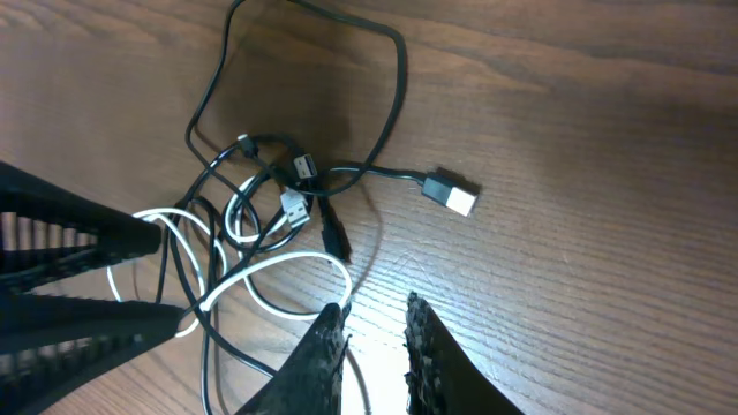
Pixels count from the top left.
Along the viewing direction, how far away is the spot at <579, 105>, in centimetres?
About 18.3 cm.
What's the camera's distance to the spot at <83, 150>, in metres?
About 0.329 m.
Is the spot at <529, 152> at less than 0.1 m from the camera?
Nope.
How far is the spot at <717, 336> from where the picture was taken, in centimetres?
About 16.2 cm.
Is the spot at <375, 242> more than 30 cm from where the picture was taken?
Nope.
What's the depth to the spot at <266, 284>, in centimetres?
About 25.3 cm.
